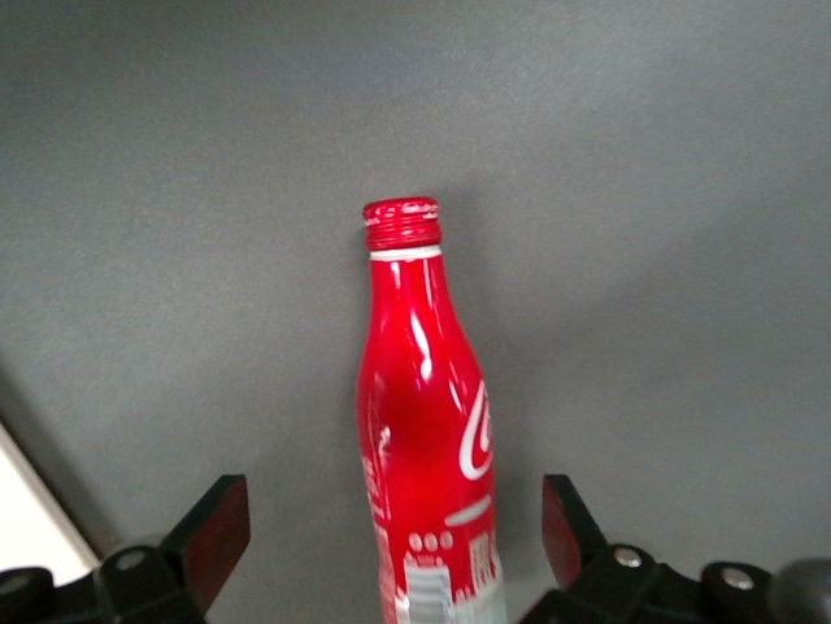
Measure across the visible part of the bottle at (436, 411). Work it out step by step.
Actual size: about 4.7 cm
Endpoints: (357, 418), (489, 407)
Size in the image = sqrt((489 - 357)^2 + (418 - 407)^2) = 132 px
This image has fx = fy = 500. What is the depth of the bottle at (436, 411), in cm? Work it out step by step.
Depth = focal length * actual size / size in the image = 500 * 4.7 / 132 = 17.8 cm
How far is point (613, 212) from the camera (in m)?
0.21
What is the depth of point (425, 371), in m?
0.17
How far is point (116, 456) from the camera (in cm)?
21.5
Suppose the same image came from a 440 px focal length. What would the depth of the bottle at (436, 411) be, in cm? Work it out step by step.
Depth = focal length * actual size / size in the image = 440 * 4.7 / 132 = 15.7 cm
